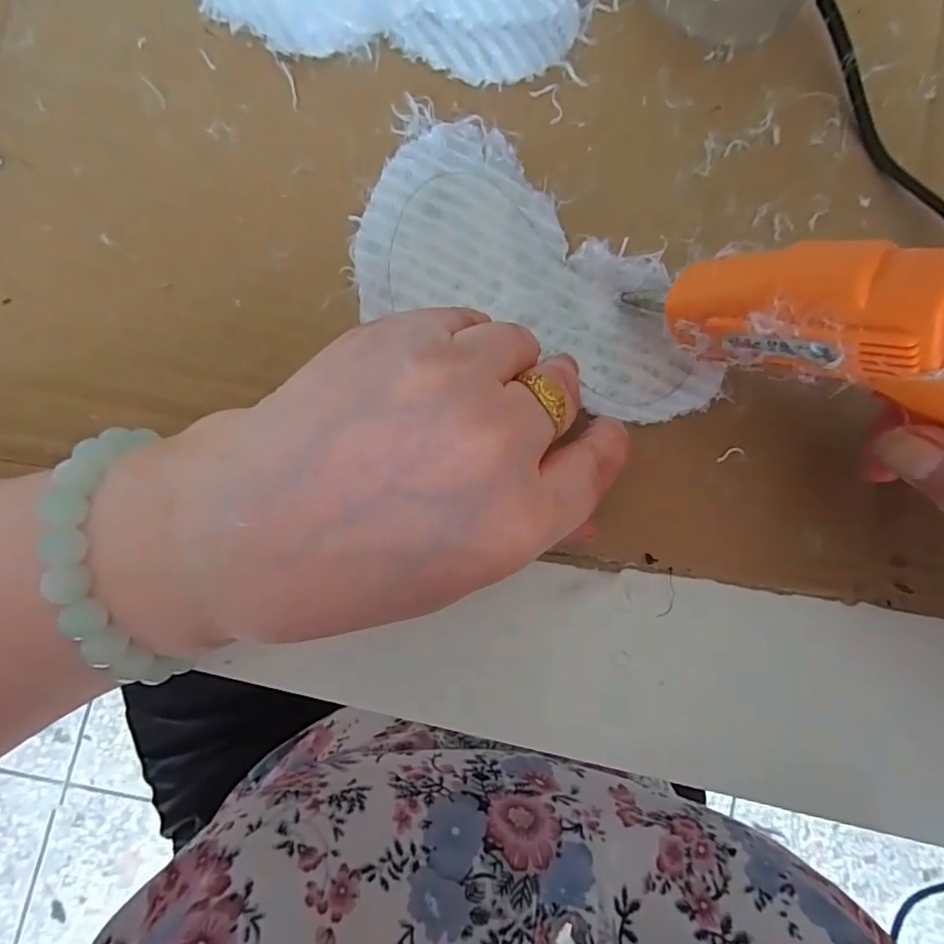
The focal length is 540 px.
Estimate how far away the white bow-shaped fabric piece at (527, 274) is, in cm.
19.7
